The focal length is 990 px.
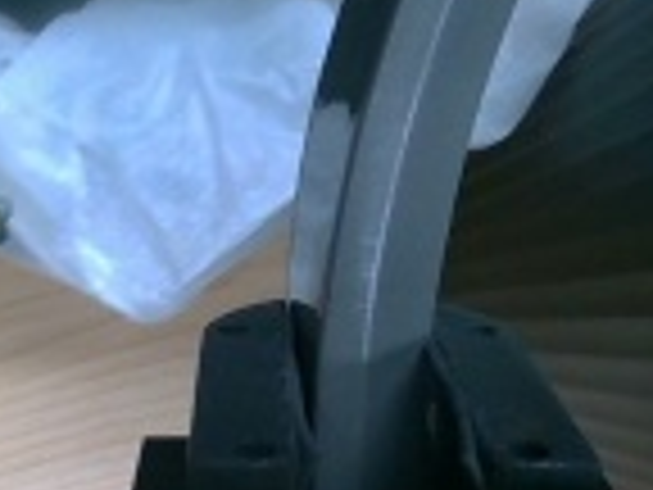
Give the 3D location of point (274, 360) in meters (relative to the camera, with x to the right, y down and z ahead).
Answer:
(-0.005, 0.011, 0.094)

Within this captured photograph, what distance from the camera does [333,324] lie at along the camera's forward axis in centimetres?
9.1

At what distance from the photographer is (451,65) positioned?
89 mm

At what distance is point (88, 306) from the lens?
394mm

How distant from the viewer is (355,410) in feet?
0.299

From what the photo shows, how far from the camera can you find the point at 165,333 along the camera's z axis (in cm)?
40.2

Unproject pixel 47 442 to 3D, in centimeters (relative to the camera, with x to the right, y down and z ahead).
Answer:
(-11.0, 7.8, 37.7)

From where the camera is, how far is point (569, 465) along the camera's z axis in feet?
0.257

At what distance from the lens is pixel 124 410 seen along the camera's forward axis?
1.279 feet

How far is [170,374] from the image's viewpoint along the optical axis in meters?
0.399

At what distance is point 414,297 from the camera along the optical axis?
0.305 ft
